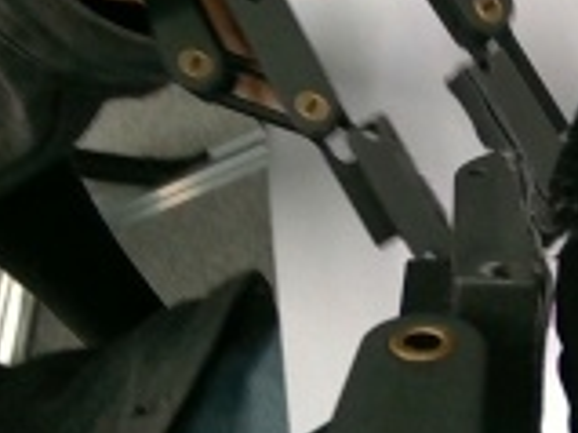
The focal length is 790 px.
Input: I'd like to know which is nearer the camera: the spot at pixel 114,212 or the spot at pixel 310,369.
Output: the spot at pixel 310,369
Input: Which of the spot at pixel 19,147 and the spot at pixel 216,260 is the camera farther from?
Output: the spot at pixel 216,260
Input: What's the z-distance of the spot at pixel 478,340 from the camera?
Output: 69 millimeters
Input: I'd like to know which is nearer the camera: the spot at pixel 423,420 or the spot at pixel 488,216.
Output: the spot at pixel 423,420
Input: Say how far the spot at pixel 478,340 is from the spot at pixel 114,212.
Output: 1339 millimeters
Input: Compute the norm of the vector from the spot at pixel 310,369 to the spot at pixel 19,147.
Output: 137 millimeters
